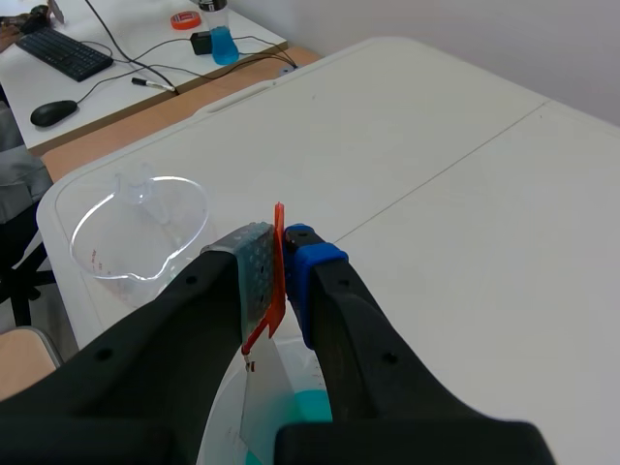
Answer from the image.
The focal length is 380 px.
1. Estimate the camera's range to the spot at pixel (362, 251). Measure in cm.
From the lens, the spot at pixel (362, 251) is about 33.9 cm away.
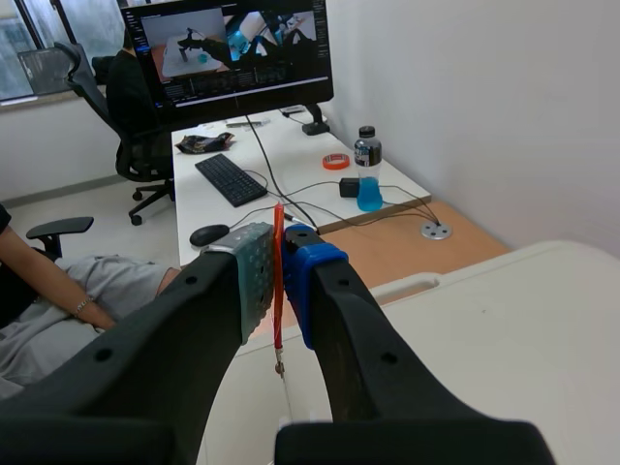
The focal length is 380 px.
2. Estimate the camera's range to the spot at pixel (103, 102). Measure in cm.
From the lens, the spot at pixel (103, 102) is about 216.8 cm away.
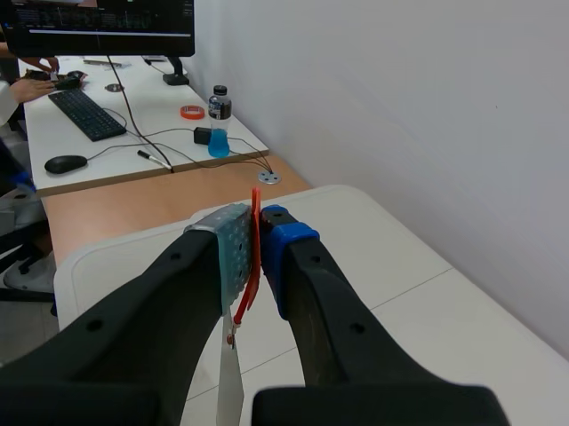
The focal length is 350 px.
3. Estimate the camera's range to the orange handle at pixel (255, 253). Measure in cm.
From the lens, the orange handle at pixel (255, 253) is about 12.7 cm away.
